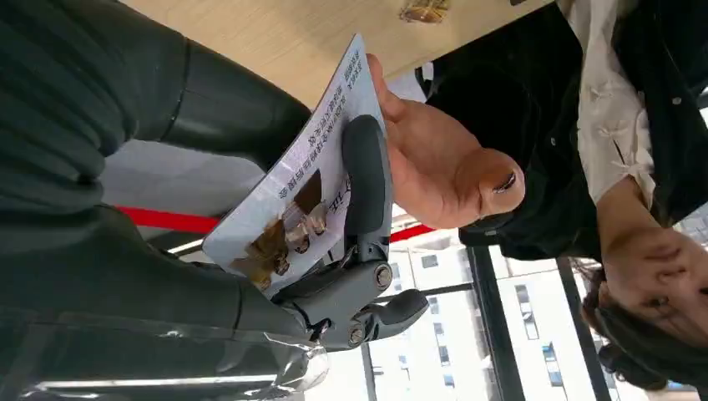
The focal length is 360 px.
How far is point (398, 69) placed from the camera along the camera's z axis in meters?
0.580

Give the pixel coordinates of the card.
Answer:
(293,210)
